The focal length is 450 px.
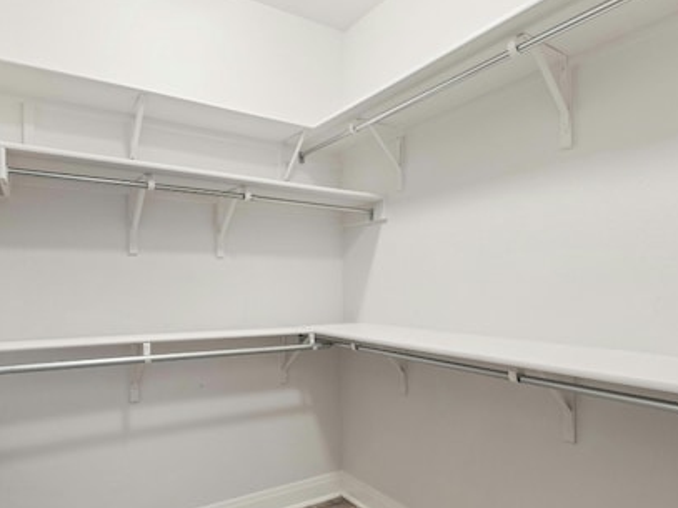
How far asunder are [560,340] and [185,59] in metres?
2.20

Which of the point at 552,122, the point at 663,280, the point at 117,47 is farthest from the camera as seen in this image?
the point at 117,47

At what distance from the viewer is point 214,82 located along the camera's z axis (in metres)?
2.45

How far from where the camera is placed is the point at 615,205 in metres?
1.63

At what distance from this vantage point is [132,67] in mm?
2199

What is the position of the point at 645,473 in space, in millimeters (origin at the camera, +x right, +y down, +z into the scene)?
(990, 723, 1491)

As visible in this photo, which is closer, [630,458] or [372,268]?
[630,458]

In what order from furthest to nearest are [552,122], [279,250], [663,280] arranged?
[279,250] > [552,122] > [663,280]

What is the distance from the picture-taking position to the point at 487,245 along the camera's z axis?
2.03 m

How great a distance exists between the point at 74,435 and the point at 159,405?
397 millimetres

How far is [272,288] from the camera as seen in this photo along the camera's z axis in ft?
8.49

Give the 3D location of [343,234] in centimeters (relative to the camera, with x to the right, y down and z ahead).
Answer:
(2, -12, 290)

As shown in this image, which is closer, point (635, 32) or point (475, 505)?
point (635, 32)

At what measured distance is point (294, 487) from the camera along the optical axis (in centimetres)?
255

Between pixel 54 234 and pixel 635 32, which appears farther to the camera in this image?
pixel 54 234

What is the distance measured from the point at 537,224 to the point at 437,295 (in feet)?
1.91

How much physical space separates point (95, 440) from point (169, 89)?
5.82ft

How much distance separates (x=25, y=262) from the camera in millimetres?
1870

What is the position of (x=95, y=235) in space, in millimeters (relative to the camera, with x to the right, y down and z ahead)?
(-1155, -82, 2047)

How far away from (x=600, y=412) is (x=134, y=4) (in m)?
2.68

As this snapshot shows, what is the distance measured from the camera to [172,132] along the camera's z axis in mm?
2295

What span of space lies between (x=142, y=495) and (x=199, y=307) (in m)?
0.98

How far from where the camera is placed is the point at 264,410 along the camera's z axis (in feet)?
8.20
